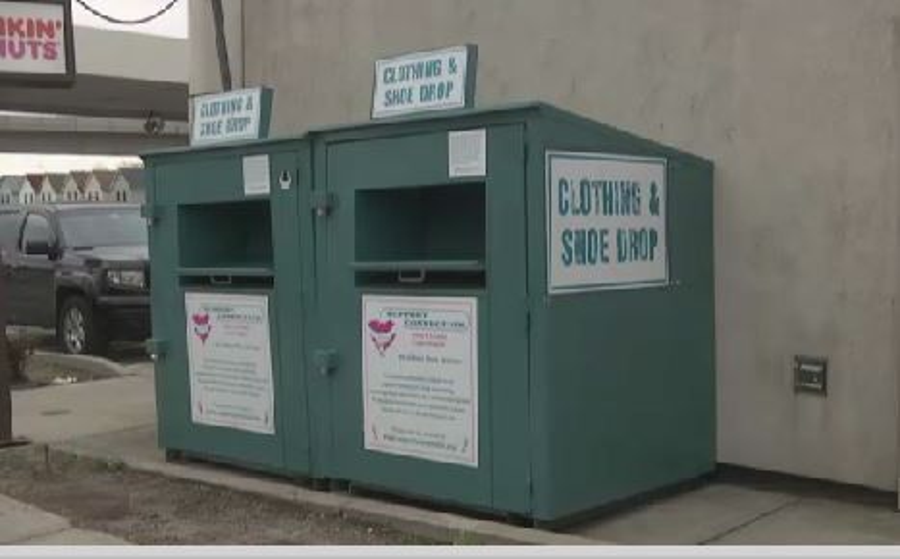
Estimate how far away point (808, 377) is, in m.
6.133
